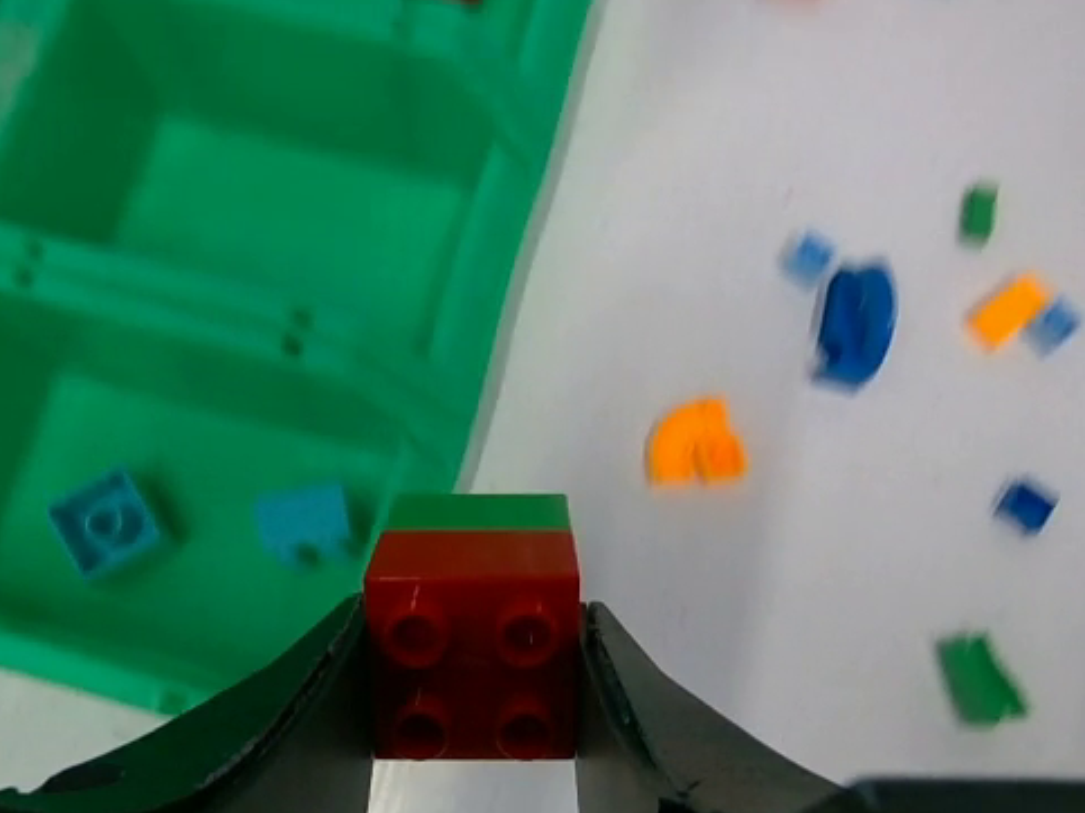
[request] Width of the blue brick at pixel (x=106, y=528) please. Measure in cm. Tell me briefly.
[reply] About 3.1 centimeters across.
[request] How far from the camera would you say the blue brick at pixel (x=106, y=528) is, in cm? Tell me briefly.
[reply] About 31.8 centimeters.
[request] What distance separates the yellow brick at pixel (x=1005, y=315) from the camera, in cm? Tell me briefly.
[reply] It's 36.5 centimeters away.
